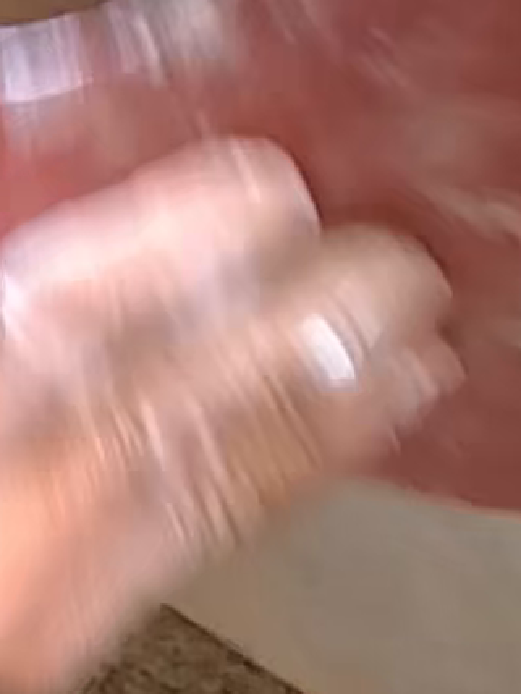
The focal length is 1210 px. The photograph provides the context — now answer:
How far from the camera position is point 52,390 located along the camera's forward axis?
0.660 ft

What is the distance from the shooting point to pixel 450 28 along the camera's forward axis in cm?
16.7

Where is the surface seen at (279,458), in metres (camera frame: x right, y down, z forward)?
(0.003, 0.020, 0.226)

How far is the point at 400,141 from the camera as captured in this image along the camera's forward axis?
189mm

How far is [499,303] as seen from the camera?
0.715 ft

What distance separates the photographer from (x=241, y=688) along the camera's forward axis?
0.639 meters

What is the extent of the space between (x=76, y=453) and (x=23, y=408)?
13mm

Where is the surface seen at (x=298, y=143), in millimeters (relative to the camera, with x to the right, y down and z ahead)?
(6, -33, 196)

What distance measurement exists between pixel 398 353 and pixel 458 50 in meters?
0.065

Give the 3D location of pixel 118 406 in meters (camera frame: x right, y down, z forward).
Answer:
(-0.024, 0.010, 0.206)

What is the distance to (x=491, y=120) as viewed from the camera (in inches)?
7.02

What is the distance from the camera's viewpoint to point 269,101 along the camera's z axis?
0.190 meters

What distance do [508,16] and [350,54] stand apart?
26 mm

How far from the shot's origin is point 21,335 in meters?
0.196

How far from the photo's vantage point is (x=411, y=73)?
0.177 m
